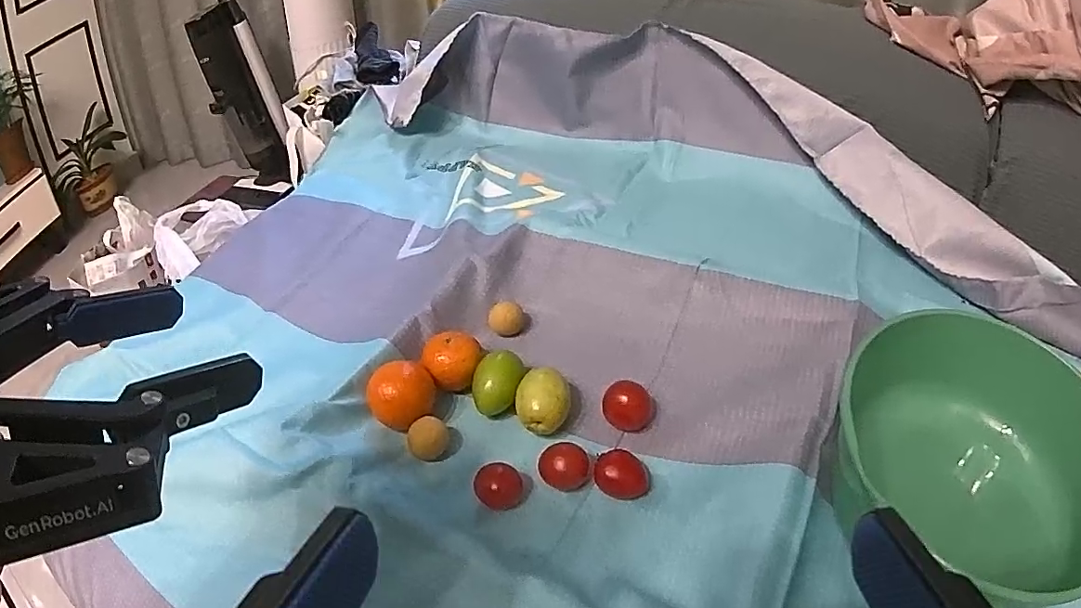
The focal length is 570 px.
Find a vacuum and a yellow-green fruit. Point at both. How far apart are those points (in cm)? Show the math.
Vacuum: pixel (224, 44), depth ≈ 99.3 cm
Yellow-green fruit: pixel (543, 395), depth ≈ 34.5 cm
Gap in the image plane ≈ 121.4 cm
Depth gap = 99.3 − 34.5 = 64.8 cm
Total distance = √(gap in the image plane² + depth gap²) = √(121.4² + 64.8²) = 137.6 cm
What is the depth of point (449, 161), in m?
0.627
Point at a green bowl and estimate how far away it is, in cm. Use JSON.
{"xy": [967, 430], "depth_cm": 34.4}
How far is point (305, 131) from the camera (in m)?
0.721
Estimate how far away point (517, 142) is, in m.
0.672
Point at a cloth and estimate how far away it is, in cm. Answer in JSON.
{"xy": [1054, 32], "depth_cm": 40.3}
